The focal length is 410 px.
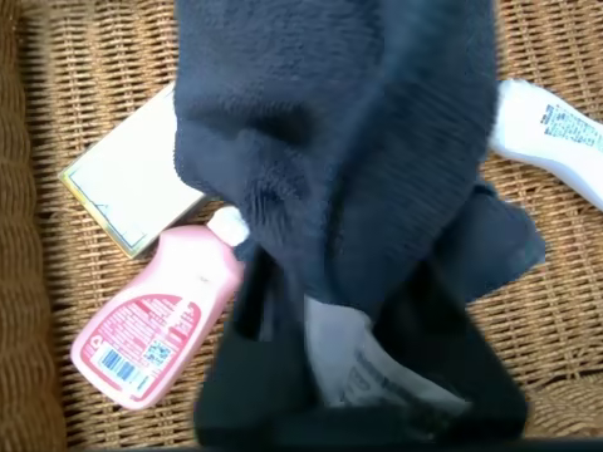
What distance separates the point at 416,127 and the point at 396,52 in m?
0.012

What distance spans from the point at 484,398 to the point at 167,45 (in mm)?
259

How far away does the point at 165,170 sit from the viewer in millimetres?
220

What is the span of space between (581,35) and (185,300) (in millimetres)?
305

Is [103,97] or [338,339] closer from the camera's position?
[338,339]

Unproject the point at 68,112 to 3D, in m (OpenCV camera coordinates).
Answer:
(-0.141, -0.069, 0.242)

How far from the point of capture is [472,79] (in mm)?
65

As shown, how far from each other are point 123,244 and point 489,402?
197 millimetres

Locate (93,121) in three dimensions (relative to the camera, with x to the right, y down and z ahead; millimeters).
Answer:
(-126, -64, 243)

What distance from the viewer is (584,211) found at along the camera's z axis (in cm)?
25.4

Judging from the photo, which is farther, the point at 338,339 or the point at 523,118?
the point at 523,118

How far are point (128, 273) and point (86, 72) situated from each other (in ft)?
0.417

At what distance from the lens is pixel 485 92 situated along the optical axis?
67 mm

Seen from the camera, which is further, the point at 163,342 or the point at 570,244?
the point at 570,244

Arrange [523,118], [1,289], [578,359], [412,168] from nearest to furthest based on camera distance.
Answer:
[412,168]
[1,289]
[523,118]
[578,359]

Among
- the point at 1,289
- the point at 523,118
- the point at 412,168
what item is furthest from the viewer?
the point at 523,118

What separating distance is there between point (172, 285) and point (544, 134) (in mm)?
216

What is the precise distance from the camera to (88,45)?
24.8 cm

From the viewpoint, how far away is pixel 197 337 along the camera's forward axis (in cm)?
20.7

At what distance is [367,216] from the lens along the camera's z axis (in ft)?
0.230

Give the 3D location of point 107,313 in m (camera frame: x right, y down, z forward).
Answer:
(-0.098, 0.044, 0.203)

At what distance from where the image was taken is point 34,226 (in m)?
0.226

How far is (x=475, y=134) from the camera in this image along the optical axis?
69 mm
